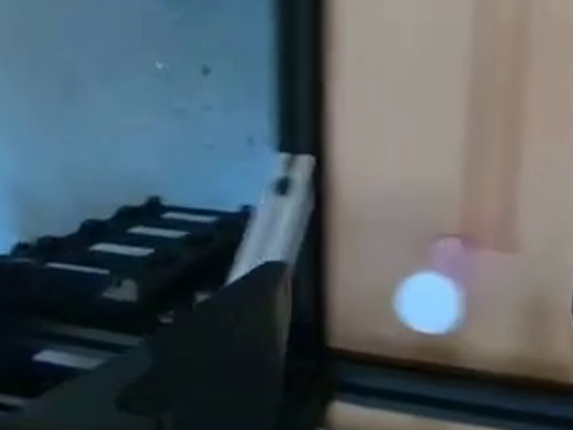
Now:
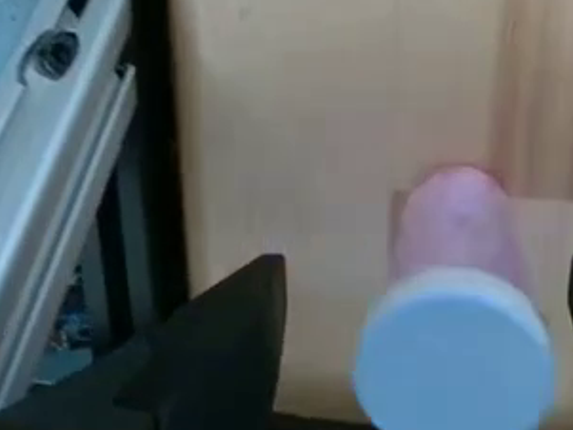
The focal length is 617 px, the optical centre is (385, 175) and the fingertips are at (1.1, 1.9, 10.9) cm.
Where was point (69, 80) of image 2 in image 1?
[289, 197]
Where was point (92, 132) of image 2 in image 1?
[298, 218]
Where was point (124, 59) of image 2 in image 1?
[307, 187]
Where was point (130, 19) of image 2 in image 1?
[311, 171]
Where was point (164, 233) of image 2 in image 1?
[319, 261]
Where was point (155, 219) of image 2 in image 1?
[312, 253]
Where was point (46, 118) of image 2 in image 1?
[282, 213]
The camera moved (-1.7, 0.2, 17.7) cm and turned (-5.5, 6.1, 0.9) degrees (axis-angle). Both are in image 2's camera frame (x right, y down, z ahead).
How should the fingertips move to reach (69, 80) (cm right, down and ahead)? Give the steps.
In image 1: (289, 197)
Lens distortion: small
Without the rotation = (289, 197) rotated by (5.5, -6.1, -0.9) degrees = (220, 140)
Shift in x = 220 - 69 = 151 px
Pixels from centre = 220 - 385 = -165 px
Depth = (focal length * move right - pixels from centre * move ahead) / shift = (617 * (-1.7) - (-165) * 17.7) / 151 = (-1048.9 - (-2920.5)) / 151 = 1871.6 / 151 = 12.4 cm
Right of the camera = (x - centre x) * depth / focal length = (69 - 385) * 12.4 / 617 = -6.4 cm
Down from the camera = (y - centre y) * depth / focal length = (80 - 175) * 12.4 / 617 = -1.9 cm
From the fingertips = (right, down, depth) - fingertips = (-6.4, -1.9, 12.4) - (1.1, 1.9, 10.9) = (-7.5, -3.8, 1.5) cm
Between the fingers? no
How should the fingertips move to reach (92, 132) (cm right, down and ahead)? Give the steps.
In image 1: (298, 218)
Lens distortion: small
Without the rotation = (298, 218) rotated by (5.5, -6.1, -0.9) degrees = (230, 161)
Shift in x = 230 - 92 = 138 px
Pixels from centre = 230 - 385 = -155 px
Depth = (focal length * move right - pixels from centre * move ahead) / shift = (617 * (-1.7) - (-155) * 17.7) / 138 = (-1048.9 - (-2743.5)) / 138 = 1694.6 / 138 = 12.3 cm
Right of the camera = (x - centre x) * depth / focal length = (92 - 385) * 12.3 / 617 = -5.8 cm
Down from the camera = (y - centre y) * depth / focal length = (132 - 175) * 12.3 / 617 = -0.9 cm
From the fingertips = (right, down, depth) - fingertips = (-5.8, -0.9, 12.3) - (1.1, 1.9, 10.9) = (-6.9, -2.8, 1.4) cm
Between the fingers? no
